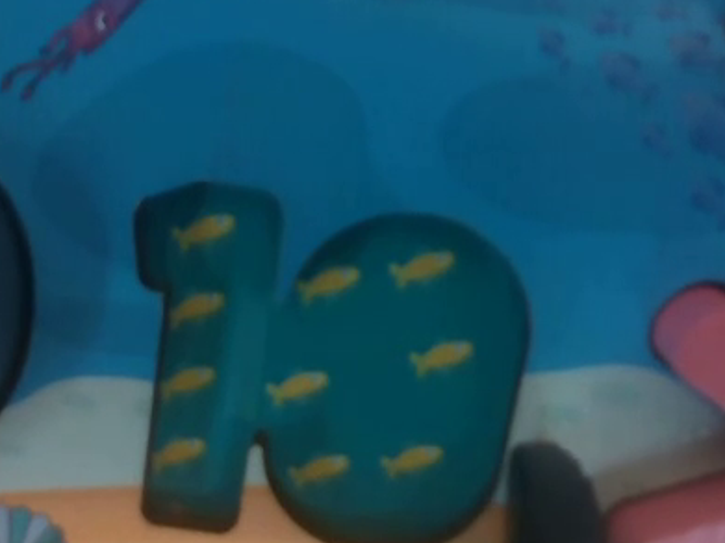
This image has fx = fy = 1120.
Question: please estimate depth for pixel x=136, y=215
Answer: Maybe 11 cm.

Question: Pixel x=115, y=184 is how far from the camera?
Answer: It's 11 cm away.

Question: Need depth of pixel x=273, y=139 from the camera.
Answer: Depth: 11 cm.

